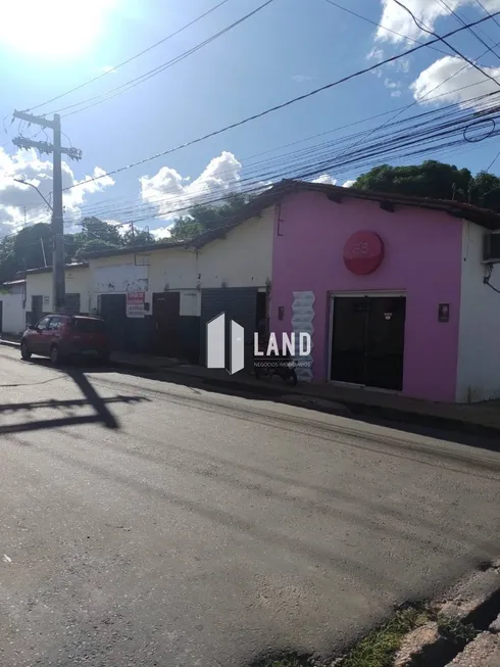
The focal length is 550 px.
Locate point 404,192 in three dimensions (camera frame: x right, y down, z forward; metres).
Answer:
(6.84, -6.23, 24.14)

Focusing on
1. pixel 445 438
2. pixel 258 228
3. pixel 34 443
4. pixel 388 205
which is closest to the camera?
pixel 34 443

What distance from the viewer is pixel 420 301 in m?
11.7

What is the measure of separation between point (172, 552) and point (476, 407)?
8.54 metres

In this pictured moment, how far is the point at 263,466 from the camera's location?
6203mm

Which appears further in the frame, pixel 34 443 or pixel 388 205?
pixel 388 205

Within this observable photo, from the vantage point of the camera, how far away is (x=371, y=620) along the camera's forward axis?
3.14 metres

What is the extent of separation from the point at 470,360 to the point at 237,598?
9307 mm

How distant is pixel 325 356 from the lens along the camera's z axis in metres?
13.7

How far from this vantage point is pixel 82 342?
645 inches

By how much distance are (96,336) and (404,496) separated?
1307 cm

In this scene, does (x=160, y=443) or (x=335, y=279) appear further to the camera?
(x=335, y=279)

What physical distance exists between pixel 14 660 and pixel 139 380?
37.0 ft

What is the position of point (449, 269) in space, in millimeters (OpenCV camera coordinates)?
(4070, -1312, 11125)

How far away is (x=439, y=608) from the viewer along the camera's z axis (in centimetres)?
333

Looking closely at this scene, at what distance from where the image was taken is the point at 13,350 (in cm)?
2169

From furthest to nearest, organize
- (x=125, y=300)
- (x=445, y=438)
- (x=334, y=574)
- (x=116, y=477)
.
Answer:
(x=125, y=300), (x=445, y=438), (x=116, y=477), (x=334, y=574)

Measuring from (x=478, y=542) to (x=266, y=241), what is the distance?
11714 mm

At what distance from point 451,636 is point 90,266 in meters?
21.8

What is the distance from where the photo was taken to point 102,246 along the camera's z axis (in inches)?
1929

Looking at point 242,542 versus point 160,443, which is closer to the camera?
point 242,542

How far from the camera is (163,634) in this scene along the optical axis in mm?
2881

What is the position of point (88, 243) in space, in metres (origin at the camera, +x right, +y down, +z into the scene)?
(-14.97, -8.31, 50.47)
